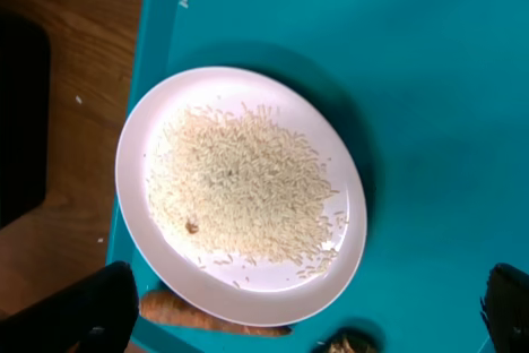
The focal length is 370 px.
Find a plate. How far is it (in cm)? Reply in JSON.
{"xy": [261, 294], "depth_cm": 28.3}
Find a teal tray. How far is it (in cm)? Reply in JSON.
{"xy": [477, 57], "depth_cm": 20.1}
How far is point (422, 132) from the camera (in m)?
0.220
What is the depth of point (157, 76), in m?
0.260
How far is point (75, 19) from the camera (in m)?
0.275
